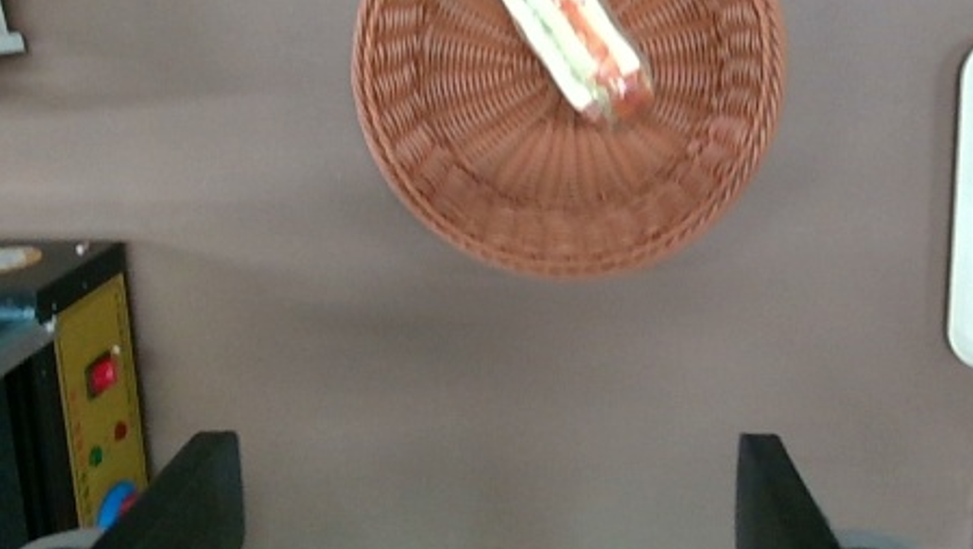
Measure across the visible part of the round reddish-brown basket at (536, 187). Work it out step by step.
Actual size: about 29.0 cm
Edges: (354, 60), (783, 60)
Size in the image = 783 - 354 = 429 px
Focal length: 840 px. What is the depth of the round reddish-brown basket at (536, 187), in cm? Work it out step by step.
Depth = focal length * actual size / size in the image = 840 * 29.0 / 429 = 56.8 cm
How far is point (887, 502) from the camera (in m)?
0.705
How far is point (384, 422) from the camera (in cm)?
68.7
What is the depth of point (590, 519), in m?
0.707
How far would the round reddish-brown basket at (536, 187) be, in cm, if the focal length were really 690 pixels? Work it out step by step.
Depth = focal length * actual size / size in the image = 690 * 29.0 / 429 = 46.6 cm
